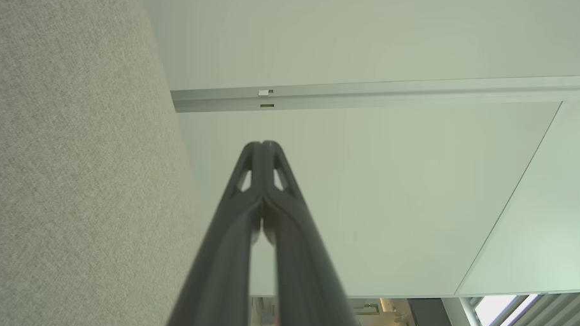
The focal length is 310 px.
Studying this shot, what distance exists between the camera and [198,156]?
886 millimetres

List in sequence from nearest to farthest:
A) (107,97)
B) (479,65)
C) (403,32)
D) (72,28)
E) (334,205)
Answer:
(72,28)
(107,97)
(403,32)
(479,65)
(334,205)

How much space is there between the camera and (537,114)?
84.6 cm

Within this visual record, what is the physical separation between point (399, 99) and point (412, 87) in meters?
0.04

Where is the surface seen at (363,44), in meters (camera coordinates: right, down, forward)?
(0.164, -0.264, 0.691)

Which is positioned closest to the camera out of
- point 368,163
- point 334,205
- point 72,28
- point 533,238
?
point 72,28

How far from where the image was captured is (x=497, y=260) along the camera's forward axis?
1295 mm

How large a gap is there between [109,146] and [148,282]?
0.517 ft

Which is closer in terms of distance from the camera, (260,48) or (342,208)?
(260,48)

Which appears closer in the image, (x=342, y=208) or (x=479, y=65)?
(x=479, y=65)

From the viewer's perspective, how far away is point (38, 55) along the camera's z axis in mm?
163

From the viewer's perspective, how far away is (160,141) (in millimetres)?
357

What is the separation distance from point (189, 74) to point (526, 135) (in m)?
0.90

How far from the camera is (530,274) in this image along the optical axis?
1.38 meters

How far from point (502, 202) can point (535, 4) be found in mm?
650

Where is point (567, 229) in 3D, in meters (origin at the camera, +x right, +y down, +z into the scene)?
(0.972, 0.232, 1.189)

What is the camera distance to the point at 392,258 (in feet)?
4.17

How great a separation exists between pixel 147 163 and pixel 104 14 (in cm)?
15.1

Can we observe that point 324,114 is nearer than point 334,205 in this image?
Yes

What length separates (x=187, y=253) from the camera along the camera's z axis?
0.45 m

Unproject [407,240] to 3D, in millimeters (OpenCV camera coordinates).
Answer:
(421, 276, 1198)

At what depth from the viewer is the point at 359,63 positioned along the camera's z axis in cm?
72.1

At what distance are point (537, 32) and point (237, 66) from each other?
0.65 metres
